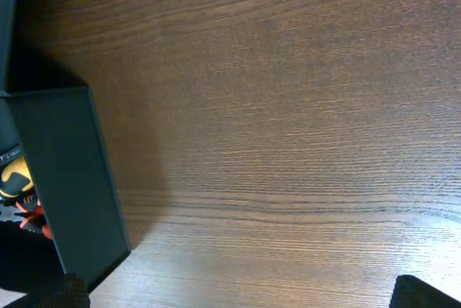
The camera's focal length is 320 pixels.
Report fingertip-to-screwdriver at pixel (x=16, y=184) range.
about 32.6 centimetres

